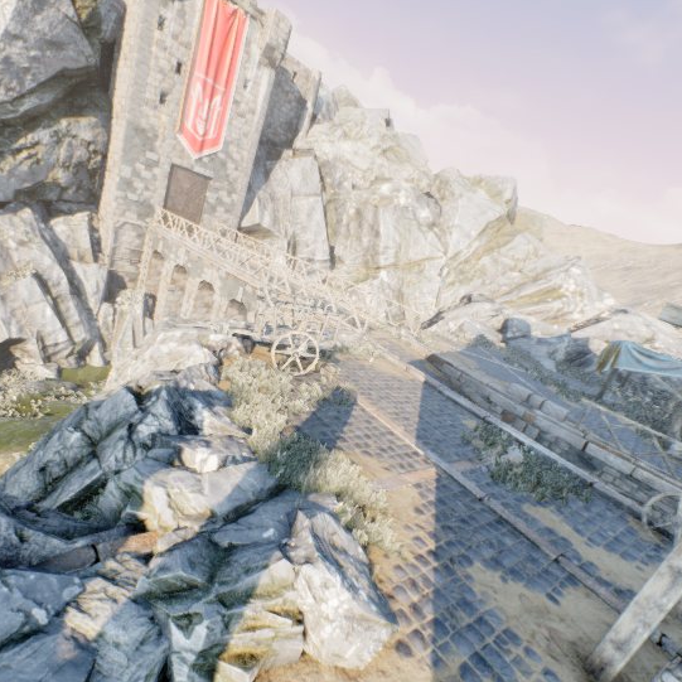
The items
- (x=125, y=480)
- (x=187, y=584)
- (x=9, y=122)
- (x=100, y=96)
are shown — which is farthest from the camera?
(x=100, y=96)

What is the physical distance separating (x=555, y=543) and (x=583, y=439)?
303 inches

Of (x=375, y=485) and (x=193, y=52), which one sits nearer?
(x=375, y=485)

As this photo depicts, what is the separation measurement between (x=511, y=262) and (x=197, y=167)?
86.1 ft

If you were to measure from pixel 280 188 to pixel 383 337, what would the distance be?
21.3 metres

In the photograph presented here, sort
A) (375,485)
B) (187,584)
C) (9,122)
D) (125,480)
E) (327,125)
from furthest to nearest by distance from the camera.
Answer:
(327,125), (9,122), (375,485), (125,480), (187,584)

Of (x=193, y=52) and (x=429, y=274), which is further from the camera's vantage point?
(x=429, y=274)

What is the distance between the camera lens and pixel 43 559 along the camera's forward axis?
3.61m

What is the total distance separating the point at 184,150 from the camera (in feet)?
85.0

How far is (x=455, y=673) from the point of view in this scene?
13.3 feet

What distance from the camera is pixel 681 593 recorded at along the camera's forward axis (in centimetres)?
416

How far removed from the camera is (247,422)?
6.82m

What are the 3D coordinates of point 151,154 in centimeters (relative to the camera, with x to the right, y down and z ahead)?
(-1153, -1127, 2445)

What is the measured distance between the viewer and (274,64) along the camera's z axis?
28.0 meters

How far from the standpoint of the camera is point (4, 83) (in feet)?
60.1

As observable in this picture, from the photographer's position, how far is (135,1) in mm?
22017

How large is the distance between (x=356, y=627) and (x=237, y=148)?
30.5 m

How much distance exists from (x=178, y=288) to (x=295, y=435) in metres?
21.3

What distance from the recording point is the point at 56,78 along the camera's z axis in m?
20.8

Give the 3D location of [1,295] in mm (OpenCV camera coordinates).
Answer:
(-17197, -2275, 19610)

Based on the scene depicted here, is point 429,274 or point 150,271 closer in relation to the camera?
point 150,271

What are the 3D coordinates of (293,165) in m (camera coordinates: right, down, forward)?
(-4.06, -14.39, 33.90)

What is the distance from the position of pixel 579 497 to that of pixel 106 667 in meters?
9.49
